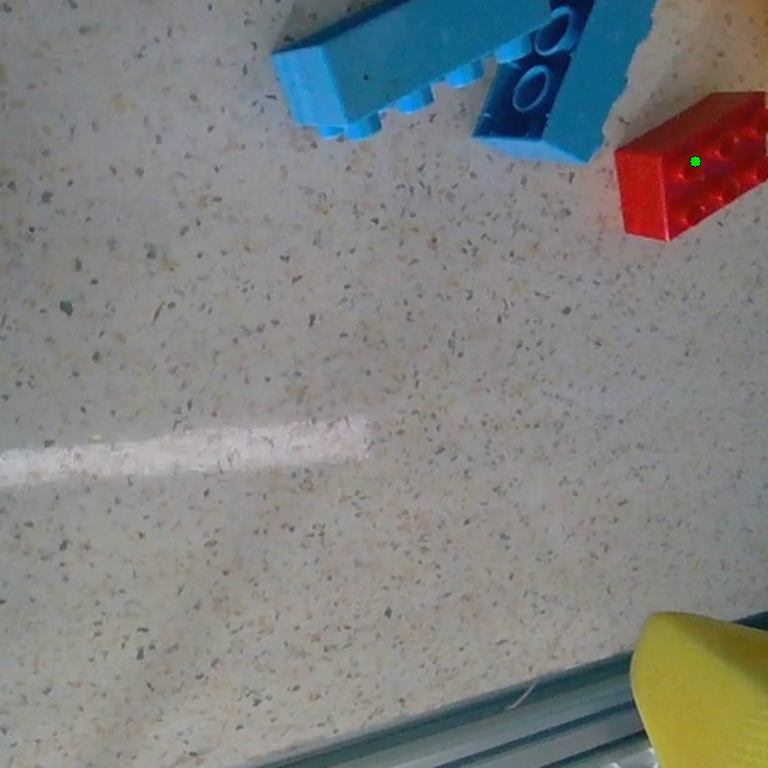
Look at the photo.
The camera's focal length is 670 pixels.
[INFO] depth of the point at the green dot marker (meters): 0.216
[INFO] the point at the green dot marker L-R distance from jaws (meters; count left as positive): -0.128
